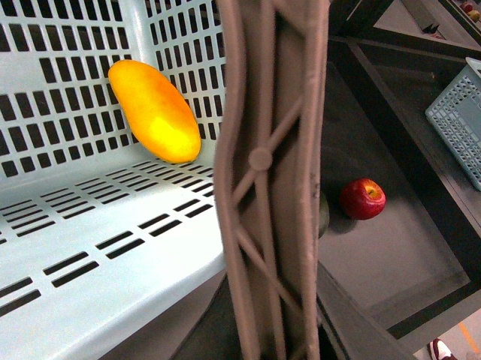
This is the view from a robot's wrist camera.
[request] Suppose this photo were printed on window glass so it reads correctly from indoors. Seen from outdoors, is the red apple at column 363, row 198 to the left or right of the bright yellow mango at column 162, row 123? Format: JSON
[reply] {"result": "left"}
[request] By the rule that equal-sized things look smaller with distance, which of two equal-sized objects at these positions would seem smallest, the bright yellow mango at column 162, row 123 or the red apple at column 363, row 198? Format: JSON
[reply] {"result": "the red apple"}
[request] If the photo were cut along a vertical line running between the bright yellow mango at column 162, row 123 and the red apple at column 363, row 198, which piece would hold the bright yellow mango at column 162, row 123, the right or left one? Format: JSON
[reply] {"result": "left"}
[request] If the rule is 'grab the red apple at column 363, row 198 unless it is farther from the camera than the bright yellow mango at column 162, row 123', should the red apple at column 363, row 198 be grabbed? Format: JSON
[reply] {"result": "no"}
